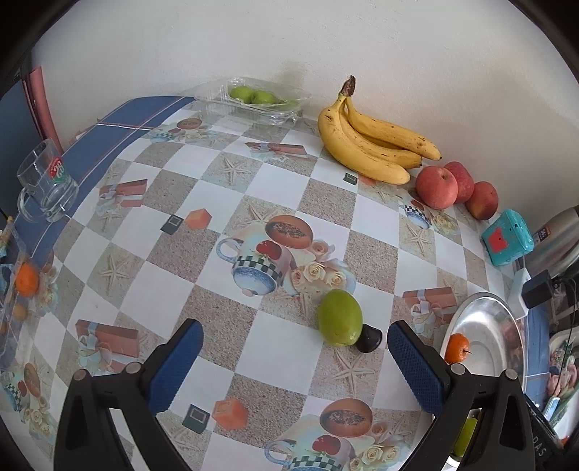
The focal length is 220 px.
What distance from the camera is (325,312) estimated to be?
0.598 feet

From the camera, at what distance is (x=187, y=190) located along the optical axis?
0.251 meters

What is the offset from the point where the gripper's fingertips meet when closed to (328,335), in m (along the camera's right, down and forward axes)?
(0.029, 0.032, 0.045)

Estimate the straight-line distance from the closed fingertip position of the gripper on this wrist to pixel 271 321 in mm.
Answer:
75

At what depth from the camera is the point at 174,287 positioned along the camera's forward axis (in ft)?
0.644

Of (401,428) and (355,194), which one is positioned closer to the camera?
(401,428)

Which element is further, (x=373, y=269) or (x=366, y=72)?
(x=366, y=72)

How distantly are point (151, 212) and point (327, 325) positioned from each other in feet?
0.778

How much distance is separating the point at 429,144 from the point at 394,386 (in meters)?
0.366

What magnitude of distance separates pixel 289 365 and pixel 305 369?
15 millimetres

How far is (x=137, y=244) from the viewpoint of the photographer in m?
0.208

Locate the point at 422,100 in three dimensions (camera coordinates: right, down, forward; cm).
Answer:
(23.9, -28.7, 28.6)

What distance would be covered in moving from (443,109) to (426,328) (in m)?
0.387

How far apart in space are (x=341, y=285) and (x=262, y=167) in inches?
7.31

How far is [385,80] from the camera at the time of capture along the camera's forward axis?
11.15 inches

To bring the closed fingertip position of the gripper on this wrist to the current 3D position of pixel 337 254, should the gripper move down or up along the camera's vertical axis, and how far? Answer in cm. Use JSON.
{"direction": "up", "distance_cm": 3.6}

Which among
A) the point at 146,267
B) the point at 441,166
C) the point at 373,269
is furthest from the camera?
the point at 441,166

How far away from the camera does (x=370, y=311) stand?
0.216 m

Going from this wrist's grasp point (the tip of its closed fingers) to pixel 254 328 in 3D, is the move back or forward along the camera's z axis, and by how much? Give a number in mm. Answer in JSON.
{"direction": "forward", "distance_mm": 62}

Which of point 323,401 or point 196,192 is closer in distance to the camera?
point 323,401

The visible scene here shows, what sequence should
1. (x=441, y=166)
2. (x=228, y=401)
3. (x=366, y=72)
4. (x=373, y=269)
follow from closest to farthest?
(x=228, y=401)
(x=373, y=269)
(x=366, y=72)
(x=441, y=166)

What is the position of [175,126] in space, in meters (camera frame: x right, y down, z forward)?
(-0.221, -0.242, 0.322)

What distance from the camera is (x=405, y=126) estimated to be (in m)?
0.343

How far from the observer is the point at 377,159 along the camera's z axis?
29.2cm

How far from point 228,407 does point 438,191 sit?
1.247 ft

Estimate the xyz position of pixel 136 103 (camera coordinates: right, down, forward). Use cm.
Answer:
(-41.6, -40.2, 37.3)

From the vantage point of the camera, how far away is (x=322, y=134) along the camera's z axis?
0.303 meters
